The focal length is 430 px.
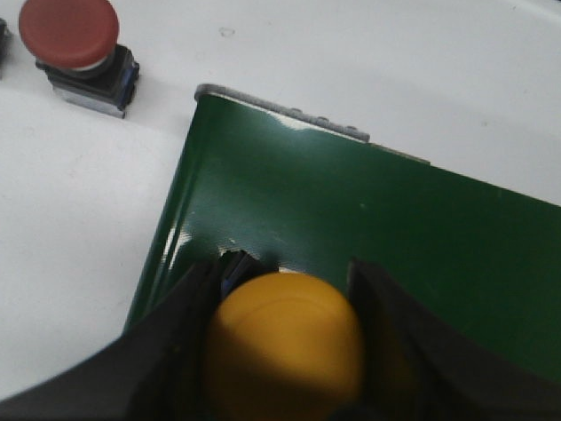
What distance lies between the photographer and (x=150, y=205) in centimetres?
24.5

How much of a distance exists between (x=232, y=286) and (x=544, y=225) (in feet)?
0.52

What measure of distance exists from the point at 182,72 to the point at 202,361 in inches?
7.75

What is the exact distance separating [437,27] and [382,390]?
27.4 cm

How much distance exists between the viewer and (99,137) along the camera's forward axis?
0.800 ft

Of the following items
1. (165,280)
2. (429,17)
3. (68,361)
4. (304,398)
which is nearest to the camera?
(304,398)

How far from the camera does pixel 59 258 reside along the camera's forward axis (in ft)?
0.77

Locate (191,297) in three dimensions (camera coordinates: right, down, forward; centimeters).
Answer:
(-2.0, 2.0, 10.1)

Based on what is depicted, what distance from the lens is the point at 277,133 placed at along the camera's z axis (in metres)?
0.19

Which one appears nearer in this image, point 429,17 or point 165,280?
point 165,280

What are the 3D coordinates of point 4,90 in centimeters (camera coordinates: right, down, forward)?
(-15.0, -6.6, 23.7)

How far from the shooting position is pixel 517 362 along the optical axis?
0.20 m

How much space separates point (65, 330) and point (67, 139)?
102 millimetres

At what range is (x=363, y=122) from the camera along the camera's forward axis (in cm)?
27.7

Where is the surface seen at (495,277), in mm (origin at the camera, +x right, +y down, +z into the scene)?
(101, 31, 206)

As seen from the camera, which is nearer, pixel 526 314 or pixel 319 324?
pixel 319 324

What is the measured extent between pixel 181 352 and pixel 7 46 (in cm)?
23.5

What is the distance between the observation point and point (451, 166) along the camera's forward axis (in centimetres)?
28.6

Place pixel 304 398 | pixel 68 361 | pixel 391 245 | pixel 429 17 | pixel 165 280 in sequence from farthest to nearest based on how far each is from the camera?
pixel 429 17 → pixel 68 361 → pixel 391 245 → pixel 165 280 → pixel 304 398

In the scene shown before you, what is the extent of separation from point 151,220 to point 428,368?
0.640ft

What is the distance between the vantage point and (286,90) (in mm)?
269

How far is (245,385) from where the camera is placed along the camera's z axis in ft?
0.33

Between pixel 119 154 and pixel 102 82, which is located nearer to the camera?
pixel 102 82
